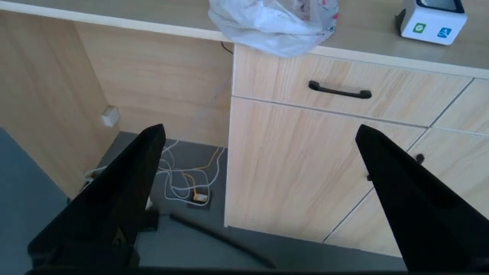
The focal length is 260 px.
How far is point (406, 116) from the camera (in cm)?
53.5
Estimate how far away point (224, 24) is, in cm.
44.6
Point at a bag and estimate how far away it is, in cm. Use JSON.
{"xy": [283, 27], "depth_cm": 38.3}
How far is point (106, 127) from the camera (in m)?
1.311
